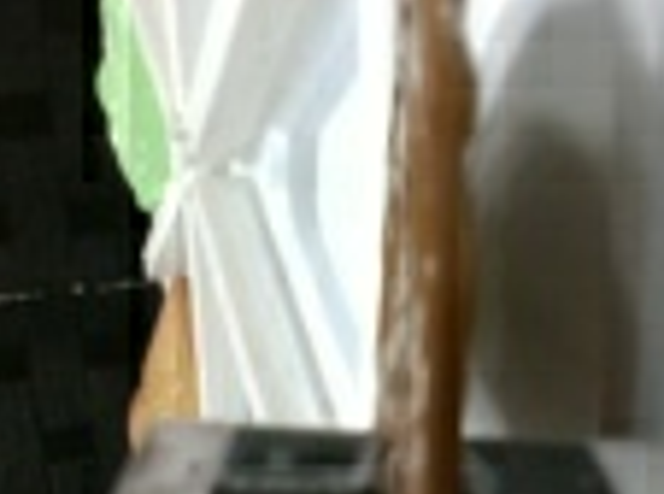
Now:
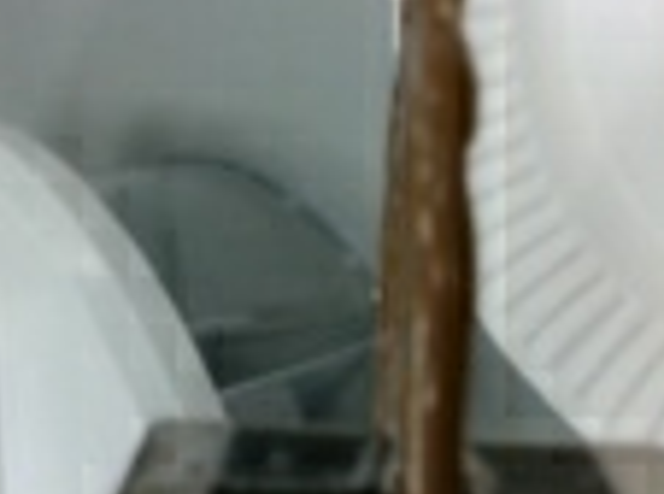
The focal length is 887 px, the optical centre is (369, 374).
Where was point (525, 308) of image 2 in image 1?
out of view
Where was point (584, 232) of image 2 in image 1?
out of view
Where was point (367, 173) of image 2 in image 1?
out of view
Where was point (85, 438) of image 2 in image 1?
out of view
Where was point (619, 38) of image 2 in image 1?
out of view
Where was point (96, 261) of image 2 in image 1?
out of view
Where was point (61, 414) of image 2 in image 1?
out of view
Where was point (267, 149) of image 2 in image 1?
out of view
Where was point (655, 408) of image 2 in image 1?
out of view
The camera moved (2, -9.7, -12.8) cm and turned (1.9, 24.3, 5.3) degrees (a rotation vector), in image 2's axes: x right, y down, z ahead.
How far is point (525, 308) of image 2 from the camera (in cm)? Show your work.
Same point in image 1: out of view, so can't triangulate
Depth by eye ≈ 21.0 cm
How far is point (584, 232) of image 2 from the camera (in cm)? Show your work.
Same point in image 1: out of view, so can't triangulate
Depth by eye ≈ 20.4 cm
